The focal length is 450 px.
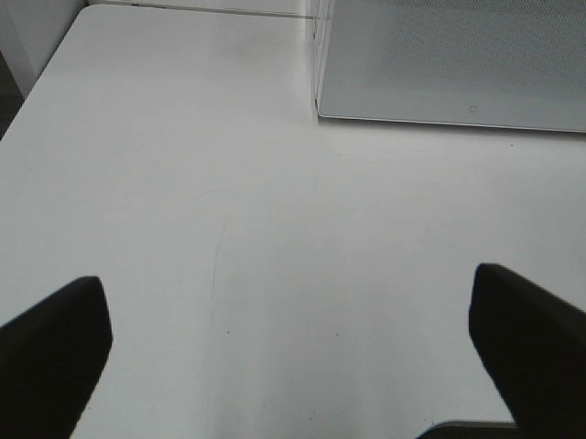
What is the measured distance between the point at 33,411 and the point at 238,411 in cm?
27.9

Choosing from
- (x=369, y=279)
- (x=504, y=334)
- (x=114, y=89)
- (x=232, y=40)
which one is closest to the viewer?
(x=504, y=334)

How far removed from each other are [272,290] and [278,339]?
46 mm

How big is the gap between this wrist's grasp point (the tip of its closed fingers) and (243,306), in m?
0.285

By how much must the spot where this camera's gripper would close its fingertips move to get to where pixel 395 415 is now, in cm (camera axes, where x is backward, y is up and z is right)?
(-22.5, -13.3, 7.9)

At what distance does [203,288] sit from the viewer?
404 mm

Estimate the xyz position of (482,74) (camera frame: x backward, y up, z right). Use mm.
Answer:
(-490, 134, 206)

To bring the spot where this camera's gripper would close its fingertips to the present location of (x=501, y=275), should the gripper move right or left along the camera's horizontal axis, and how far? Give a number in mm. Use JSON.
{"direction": "right", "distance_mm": 50}

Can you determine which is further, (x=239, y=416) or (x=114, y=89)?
(x=114, y=89)

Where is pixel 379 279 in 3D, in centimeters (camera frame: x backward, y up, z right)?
(-42.2, -7.5, 8.2)

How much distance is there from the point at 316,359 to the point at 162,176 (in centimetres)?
25.0

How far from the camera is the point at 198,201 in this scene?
1.530 feet

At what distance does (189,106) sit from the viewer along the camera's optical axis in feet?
1.846

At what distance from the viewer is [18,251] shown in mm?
415

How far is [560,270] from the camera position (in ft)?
1.437

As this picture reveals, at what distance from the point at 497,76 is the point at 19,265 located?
1.671 feet

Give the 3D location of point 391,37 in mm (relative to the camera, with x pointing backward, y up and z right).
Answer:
(-458, 163, 101)

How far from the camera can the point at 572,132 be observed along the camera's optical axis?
55.4cm

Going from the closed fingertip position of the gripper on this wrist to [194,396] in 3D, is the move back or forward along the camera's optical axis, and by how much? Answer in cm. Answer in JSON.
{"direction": "forward", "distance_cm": 22.5}

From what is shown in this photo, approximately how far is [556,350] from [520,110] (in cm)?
50.5

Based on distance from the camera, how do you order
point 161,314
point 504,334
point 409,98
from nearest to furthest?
point 504,334 < point 161,314 < point 409,98

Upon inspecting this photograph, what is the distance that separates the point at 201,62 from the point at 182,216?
0.267m

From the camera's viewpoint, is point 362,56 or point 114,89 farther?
point 114,89

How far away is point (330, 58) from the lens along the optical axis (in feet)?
1.571

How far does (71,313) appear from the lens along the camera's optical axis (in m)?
0.103

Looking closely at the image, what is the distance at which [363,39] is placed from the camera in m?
0.458
